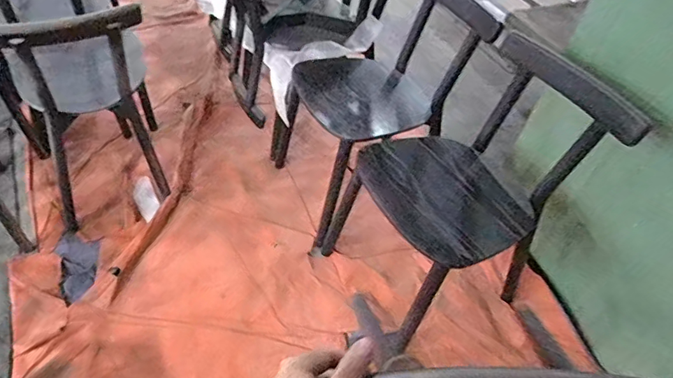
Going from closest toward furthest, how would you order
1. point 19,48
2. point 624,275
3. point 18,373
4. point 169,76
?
point 19,48 → point 18,373 → point 624,275 → point 169,76

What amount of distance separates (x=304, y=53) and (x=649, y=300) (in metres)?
1.249

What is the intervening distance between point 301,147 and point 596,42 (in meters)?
1.104

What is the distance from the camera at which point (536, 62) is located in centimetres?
125.7

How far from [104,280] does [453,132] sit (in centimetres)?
176.2

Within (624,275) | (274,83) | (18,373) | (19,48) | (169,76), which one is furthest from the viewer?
(169,76)

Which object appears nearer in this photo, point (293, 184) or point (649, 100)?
point (649, 100)

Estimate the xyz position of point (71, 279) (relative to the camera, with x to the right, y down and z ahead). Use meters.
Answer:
(-0.862, 0.296, 1.436)

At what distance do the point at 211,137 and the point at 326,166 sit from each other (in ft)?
1.716

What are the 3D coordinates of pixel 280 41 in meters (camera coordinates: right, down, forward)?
(-0.211, -0.539, 1.719)

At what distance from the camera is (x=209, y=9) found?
6.504 feet

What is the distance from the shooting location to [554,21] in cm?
232.8

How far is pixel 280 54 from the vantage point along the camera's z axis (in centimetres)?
164.9

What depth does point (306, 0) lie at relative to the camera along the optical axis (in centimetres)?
172.3

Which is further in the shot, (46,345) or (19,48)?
(46,345)

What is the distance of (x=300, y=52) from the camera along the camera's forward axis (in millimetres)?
1642

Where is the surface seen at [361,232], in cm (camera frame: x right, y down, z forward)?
(8.2, 16.1, 179.7)

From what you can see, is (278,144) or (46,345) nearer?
(46,345)

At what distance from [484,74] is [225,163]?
149.5 cm

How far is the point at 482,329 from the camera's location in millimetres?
1558

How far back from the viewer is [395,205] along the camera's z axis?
1.230 metres

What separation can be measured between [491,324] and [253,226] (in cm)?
83.8

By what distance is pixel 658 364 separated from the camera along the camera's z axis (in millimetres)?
1461
